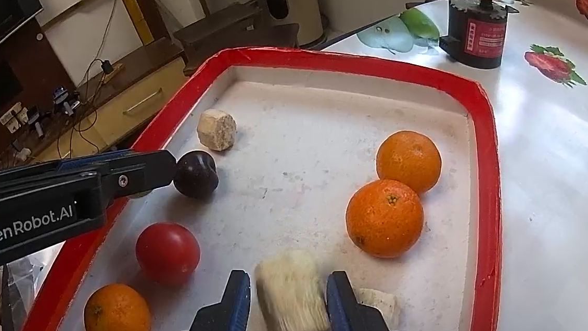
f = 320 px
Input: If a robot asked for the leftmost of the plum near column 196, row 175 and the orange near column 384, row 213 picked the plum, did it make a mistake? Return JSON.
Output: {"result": "no"}
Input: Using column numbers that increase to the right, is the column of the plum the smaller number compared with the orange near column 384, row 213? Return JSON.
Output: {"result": "yes"}
